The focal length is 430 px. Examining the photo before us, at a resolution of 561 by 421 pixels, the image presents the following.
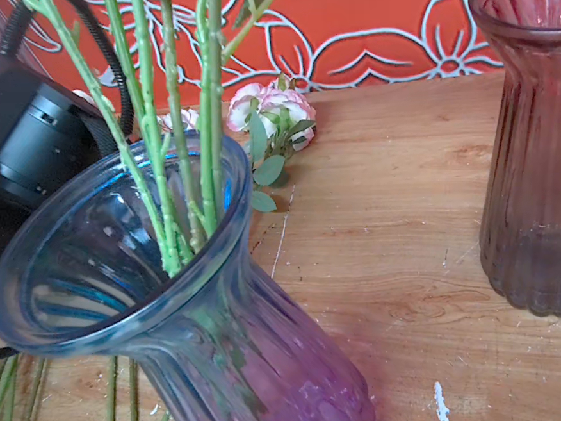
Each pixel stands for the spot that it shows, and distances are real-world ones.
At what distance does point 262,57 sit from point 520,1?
0.517 meters

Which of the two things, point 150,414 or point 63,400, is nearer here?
point 150,414

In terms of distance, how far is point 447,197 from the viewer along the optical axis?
0.418m

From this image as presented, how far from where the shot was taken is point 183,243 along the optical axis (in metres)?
0.208

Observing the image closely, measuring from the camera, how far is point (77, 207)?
0.209 m

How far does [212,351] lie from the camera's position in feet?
0.586

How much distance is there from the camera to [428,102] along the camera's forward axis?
54.3 centimetres

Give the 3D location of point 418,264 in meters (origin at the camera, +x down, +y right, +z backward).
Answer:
(0.046, 0.129, -0.378)

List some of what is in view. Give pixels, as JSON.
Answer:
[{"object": "ribbed brown glass vase", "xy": [554, 168]}]

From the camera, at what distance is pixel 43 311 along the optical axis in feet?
0.572

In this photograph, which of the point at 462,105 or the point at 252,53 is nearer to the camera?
the point at 462,105

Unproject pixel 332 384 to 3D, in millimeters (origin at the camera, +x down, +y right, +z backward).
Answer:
(92, 31, -241)

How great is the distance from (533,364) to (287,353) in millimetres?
193

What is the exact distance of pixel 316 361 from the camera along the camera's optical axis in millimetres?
231

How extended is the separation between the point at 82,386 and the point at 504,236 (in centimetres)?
39.4

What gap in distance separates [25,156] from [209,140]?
0.101 m

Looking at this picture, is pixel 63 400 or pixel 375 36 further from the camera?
pixel 375 36

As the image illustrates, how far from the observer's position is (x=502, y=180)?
268 mm
